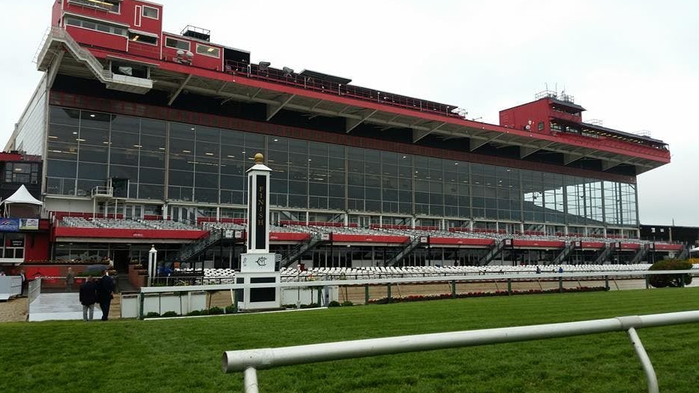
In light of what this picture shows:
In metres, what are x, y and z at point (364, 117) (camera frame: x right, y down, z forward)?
(1.45, -7.80, 54.53)

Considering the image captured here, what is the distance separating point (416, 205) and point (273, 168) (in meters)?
17.4

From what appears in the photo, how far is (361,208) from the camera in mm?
57059

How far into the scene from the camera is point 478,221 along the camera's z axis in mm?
65842

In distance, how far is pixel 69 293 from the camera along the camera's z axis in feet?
79.5

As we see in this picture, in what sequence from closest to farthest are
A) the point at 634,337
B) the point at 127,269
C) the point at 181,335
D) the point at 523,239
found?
the point at 634,337
the point at 181,335
the point at 127,269
the point at 523,239

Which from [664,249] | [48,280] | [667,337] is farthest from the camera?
[664,249]

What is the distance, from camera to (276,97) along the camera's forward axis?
1955 inches

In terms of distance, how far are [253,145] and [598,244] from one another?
41.4 meters

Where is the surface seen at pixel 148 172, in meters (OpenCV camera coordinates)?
(-16.75, -2.03, 46.17)

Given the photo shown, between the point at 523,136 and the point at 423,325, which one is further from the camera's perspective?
the point at 523,136

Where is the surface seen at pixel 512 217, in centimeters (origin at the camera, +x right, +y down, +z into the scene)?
(2027, 265, 6862)

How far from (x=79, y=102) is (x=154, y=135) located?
6.08 meters

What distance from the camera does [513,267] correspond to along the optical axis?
45.1m

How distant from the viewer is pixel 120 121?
150 feet

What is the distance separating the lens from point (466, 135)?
6174 centimetres

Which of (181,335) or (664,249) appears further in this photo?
(664,249)

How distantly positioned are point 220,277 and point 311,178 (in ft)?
86.9

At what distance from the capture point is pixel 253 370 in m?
2.34

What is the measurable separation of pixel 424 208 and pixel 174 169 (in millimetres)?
27521

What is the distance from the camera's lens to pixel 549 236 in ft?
220

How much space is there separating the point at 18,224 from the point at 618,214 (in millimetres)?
74121
